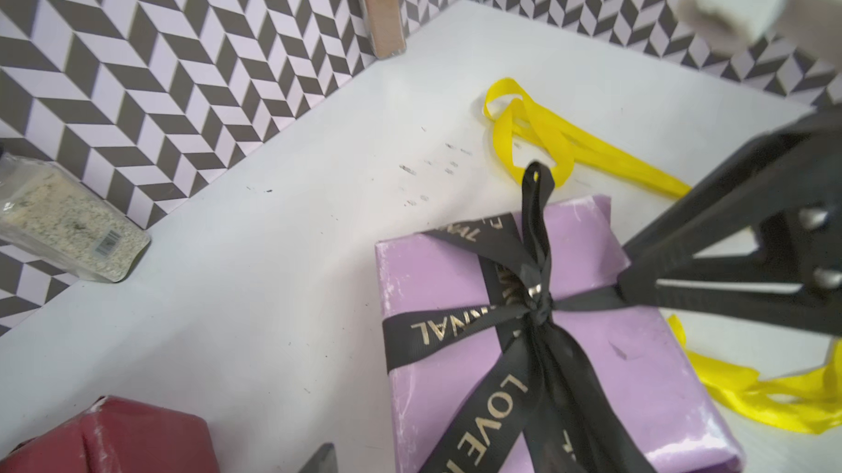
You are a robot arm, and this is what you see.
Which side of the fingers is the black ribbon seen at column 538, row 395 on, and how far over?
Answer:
0.051 m to the right
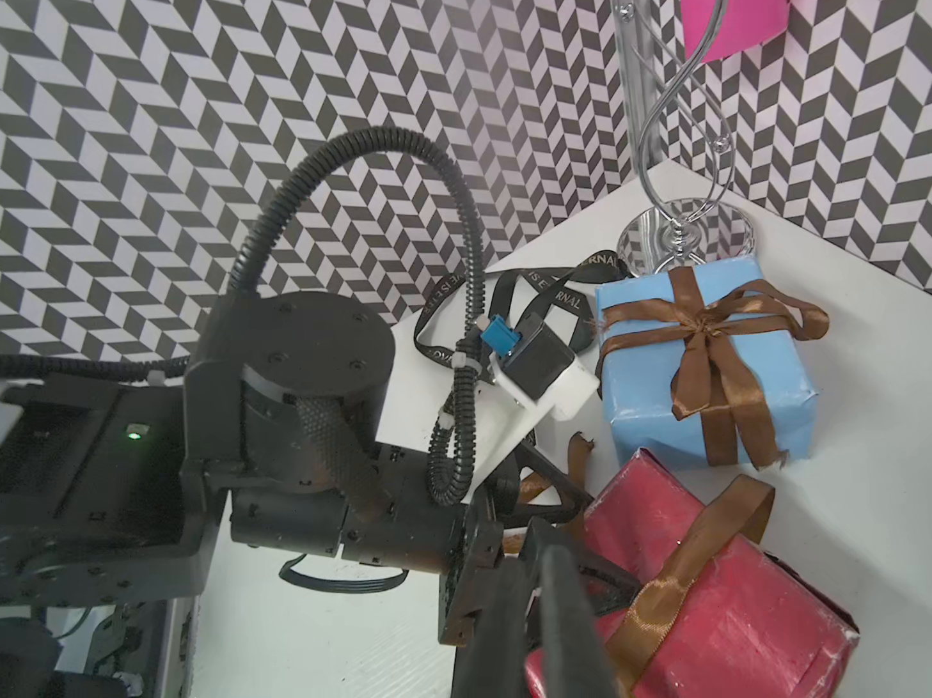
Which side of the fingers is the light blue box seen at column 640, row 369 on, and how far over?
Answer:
0.096 m to the right
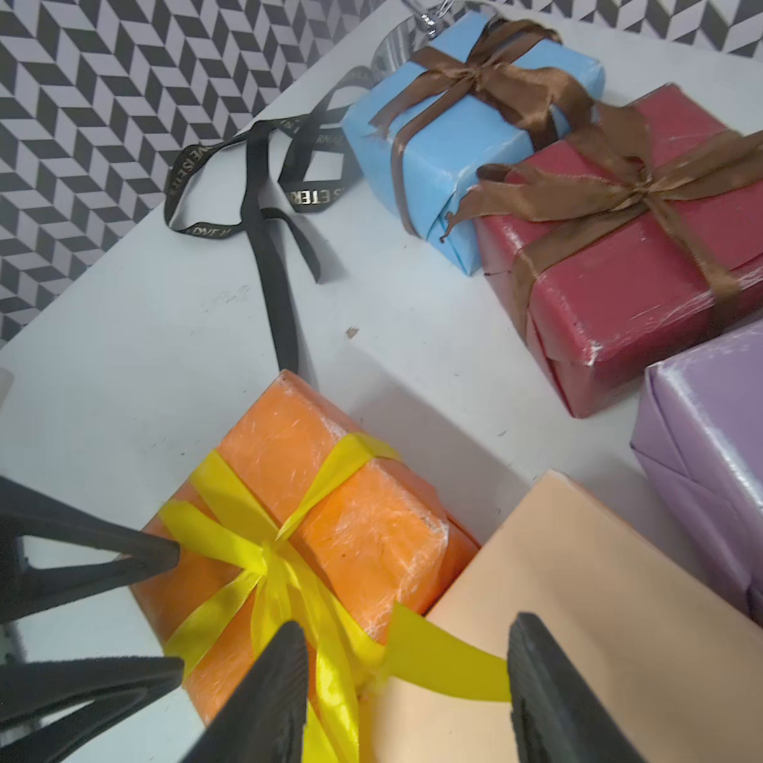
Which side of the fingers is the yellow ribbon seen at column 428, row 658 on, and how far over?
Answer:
0.016 m to the right
